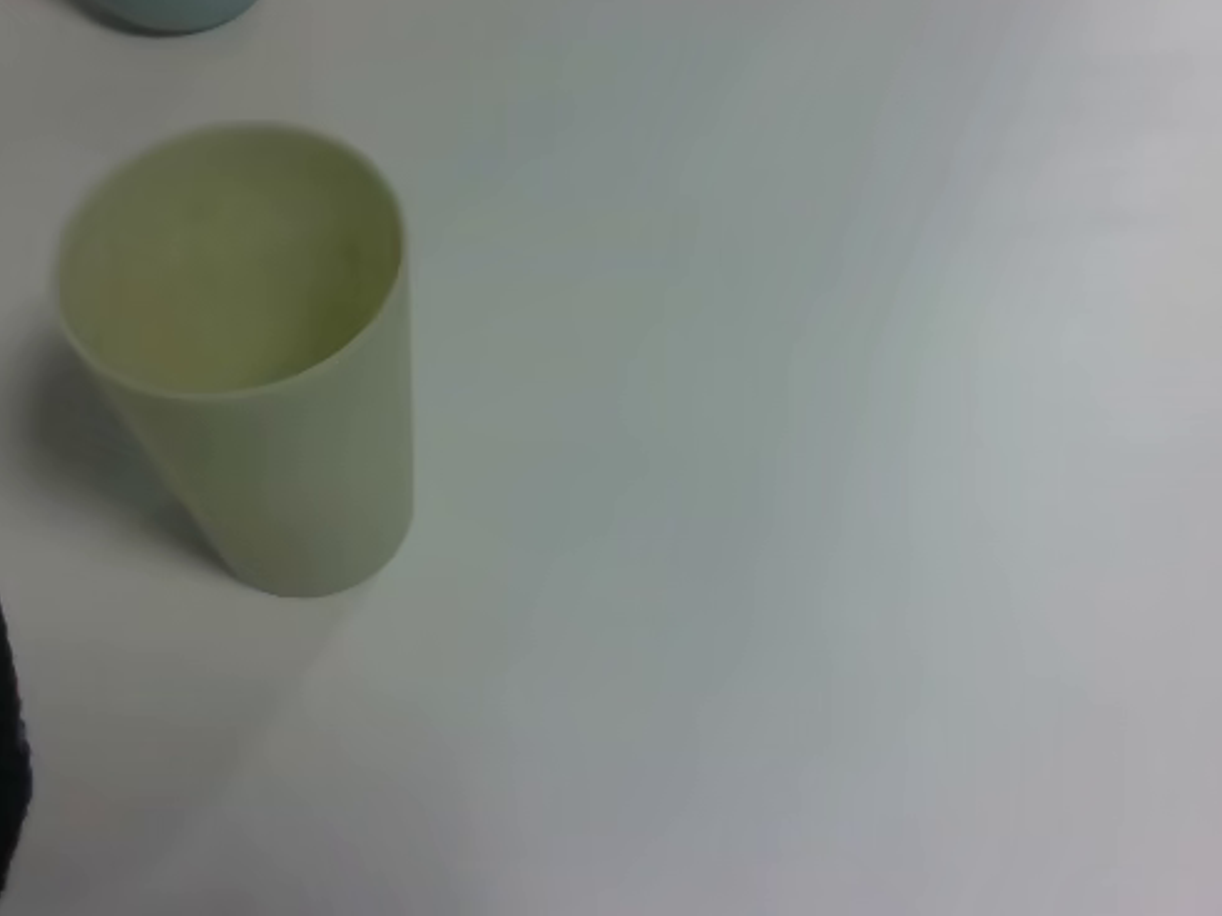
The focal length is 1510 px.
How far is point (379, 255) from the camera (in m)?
0.347
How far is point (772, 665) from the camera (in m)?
0.396
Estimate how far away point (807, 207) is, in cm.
48.7
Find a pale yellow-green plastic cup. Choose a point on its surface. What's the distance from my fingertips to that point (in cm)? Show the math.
Where the fingertips would meet: pixel (653, 698), depth ≈ 12.0 cm
Pale yellow-green plastic cup: pixel (232, 267), depth ≈ 36.7 cm
Forward = object depth − fingertip depth = 36.7 − 12.0 = 24.7 cm
Right of the fingertips ≈ -9.7 cm
Down from the fingertips ≈ -4.3 cm
Total distance = √(forward² + right² + down²) = √(24.7² + (-9.7)² + (-4.3)²) = 26.9 cm
